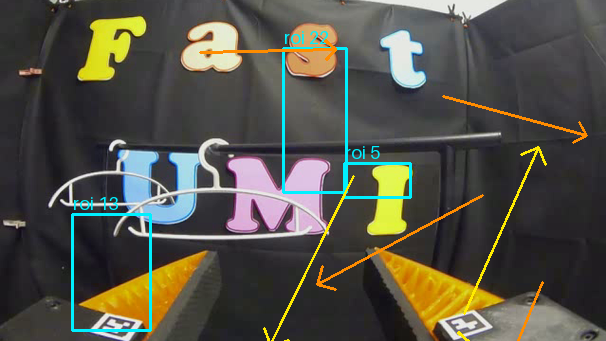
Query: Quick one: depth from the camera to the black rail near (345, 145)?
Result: 375 mm
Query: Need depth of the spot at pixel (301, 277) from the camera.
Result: 1062 mm
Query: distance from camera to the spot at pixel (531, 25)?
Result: 840 mm
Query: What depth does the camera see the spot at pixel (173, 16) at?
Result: 1030 mm
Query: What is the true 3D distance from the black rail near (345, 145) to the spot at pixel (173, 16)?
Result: 1118 mm
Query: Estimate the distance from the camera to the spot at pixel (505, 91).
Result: 1001 mm
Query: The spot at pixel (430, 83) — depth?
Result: 1152 mm
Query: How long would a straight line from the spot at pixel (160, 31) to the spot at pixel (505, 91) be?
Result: 1458 mm
